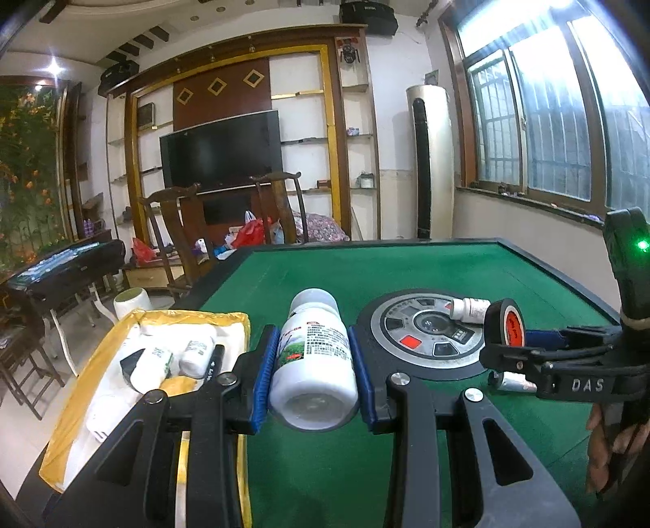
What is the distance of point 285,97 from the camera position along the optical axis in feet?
6.275

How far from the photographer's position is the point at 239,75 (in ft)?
5.976

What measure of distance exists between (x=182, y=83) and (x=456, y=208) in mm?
2988

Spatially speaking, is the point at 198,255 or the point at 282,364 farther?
the point at 198,255

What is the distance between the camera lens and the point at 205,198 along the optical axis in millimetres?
2242

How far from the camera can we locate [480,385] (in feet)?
0.678

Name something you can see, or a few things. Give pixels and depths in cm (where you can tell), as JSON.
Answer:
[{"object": "yellow-lined box", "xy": [73, 410]}, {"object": "green felt desk", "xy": [427, 268], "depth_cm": 52.1}, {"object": "white plastic bottle", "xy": [313, 358], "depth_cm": 8.3}, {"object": "small white bottle", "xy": [469, 310], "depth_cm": 29.7}]

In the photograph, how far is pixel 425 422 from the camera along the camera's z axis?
0.056 metres

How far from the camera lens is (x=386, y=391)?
0.242 feet

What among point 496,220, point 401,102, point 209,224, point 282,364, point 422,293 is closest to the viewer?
point 282,364

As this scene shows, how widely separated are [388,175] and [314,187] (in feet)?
2.292

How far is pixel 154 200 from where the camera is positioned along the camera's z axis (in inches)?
37.59

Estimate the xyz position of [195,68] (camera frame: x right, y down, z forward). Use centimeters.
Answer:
(-118.5, -202.4, 171.7)

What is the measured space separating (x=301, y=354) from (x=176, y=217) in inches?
44.29

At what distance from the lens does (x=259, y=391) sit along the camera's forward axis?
7.4 centimetres

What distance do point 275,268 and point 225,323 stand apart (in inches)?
11.05

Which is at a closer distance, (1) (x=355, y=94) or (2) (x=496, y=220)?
(2) (x=496, y=220)

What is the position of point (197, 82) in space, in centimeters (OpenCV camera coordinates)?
(-116.5, -188.8, 182.6)
